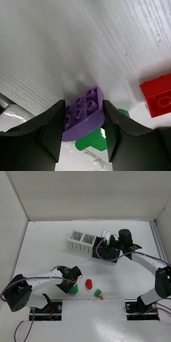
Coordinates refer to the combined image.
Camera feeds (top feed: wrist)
Query: Estimate how far point 60,40 lies from the green lego at 93,141 in the physical scene.
A) 10.8 cm B) 5.4 cm C) 21.7 cm
Result: A
Query: Of the green lego at 93,141 and the purple rounded lego at 85,114, which is a longer way from the camera?
A) the purple rounded lego B) the green lego
Result: B
Query: Do you think point 121,58 or point 45,92 is closer to the camera?
A) point 121,58 B) point 45,92
Result: A
Query: ok so point 138,112 and point 79,68, which one is further away from the camera in this shot
A) point 79,68 B) point 138,112
Result: B
Query: Judge whether point 7,29 lies more than 5 cm away from the camera.
A) No B) Yes
Result: B
